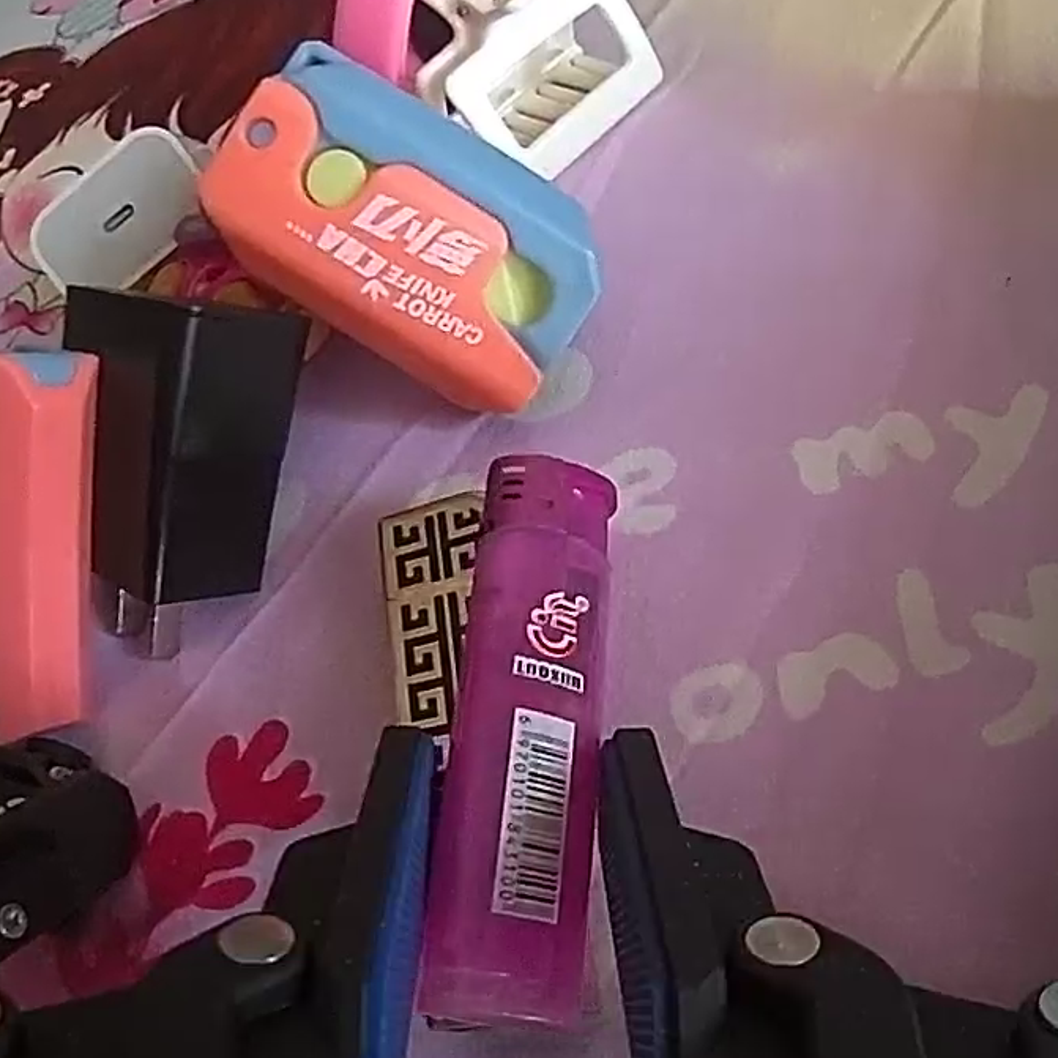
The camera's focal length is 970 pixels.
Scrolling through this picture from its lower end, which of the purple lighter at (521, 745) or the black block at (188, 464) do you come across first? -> the purple lighter
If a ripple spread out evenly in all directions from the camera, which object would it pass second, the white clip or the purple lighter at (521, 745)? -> the white clip
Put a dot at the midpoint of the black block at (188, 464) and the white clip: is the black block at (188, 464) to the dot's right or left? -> left
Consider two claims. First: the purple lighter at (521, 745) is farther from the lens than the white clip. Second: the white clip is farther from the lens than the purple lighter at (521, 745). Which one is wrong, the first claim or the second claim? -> the first claim
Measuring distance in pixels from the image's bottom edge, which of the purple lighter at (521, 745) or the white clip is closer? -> the purple lighter
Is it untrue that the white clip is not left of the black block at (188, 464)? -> no
